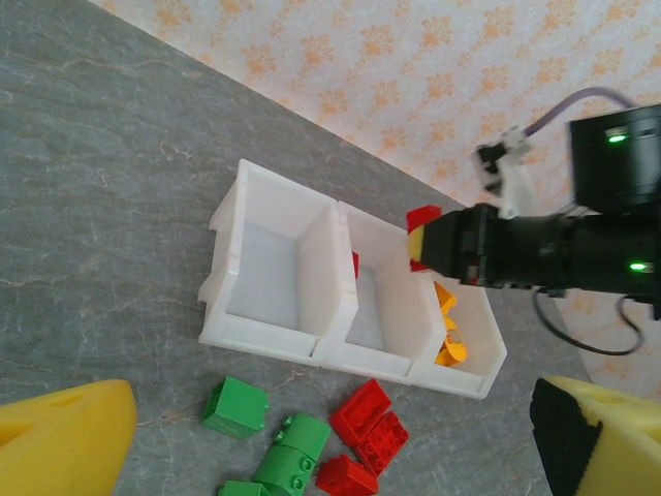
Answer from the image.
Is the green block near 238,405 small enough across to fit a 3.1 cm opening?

No

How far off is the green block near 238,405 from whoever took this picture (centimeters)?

31.6 cm

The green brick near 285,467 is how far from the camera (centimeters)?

31.8 cm

